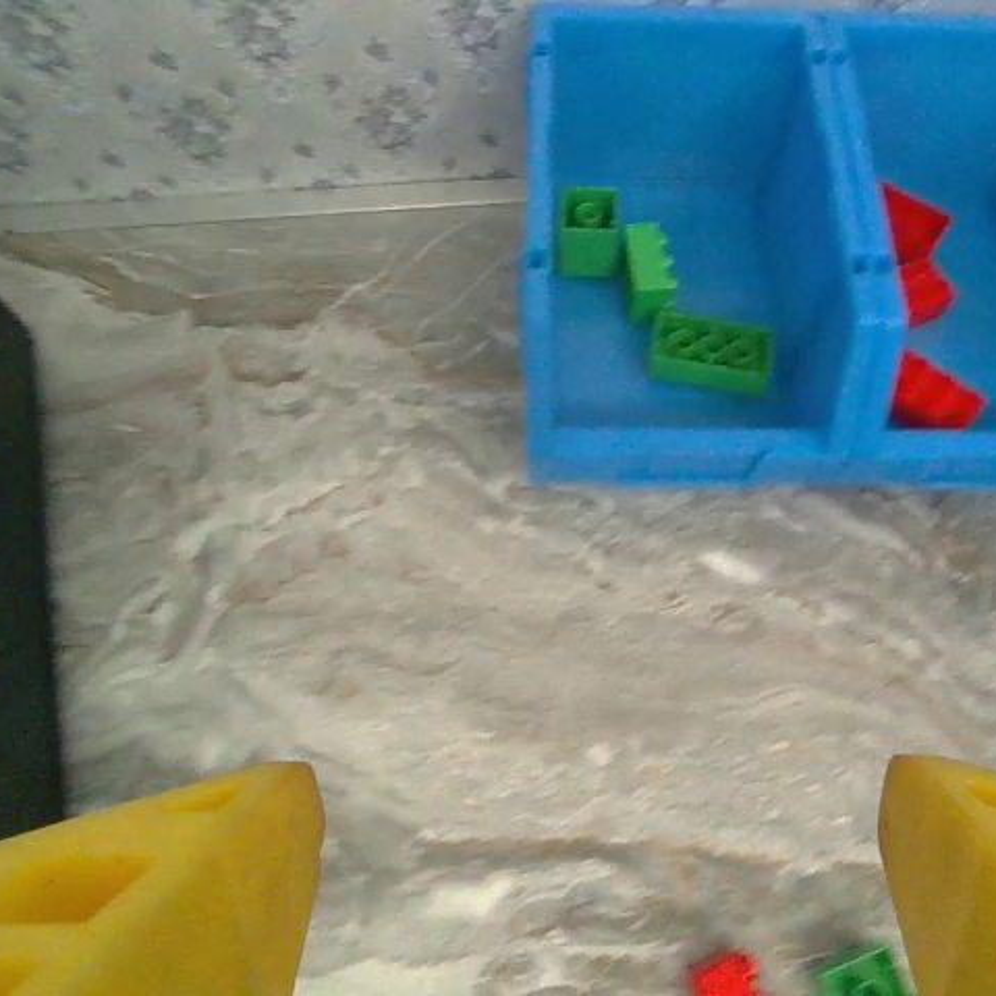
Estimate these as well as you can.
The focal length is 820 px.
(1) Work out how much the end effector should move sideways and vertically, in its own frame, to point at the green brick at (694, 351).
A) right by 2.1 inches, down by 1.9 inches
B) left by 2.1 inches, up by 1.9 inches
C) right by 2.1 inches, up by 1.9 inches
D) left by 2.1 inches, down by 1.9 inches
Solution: A
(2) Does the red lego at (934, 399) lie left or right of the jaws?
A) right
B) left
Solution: A
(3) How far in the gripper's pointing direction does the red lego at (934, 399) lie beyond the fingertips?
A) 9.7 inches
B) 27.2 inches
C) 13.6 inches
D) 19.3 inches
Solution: C
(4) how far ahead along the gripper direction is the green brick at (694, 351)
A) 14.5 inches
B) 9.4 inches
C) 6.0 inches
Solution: A
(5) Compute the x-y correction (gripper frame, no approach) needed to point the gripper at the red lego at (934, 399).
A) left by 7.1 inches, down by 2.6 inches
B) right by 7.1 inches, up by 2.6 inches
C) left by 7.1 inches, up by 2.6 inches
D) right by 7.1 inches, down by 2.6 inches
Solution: D
